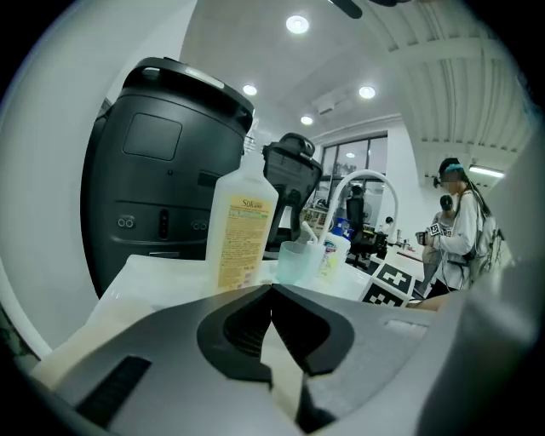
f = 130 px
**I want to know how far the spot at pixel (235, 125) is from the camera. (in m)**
0.41 meters

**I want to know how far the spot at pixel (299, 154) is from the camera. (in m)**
0.76 meters

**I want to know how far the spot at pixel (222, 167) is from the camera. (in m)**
0.42 meters

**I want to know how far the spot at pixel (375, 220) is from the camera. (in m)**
3.64 meters

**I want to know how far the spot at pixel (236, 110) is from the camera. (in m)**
0.37 meters

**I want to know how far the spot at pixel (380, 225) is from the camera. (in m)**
3.36 meters

